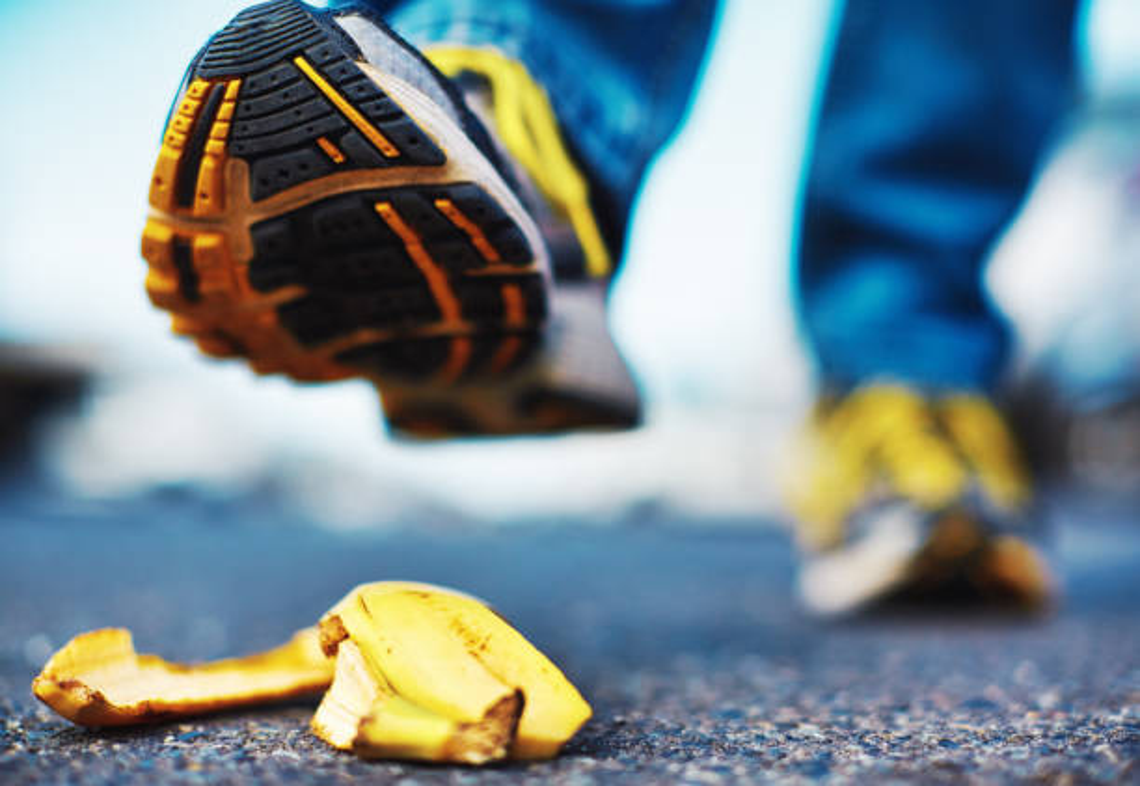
(1) Could you tell me the width of the shoe at (913,503) in inches?
Solution: 4.2 inches
(2) Length of the banana peel at (367,677) in inches?
Solution: 6.1 inches
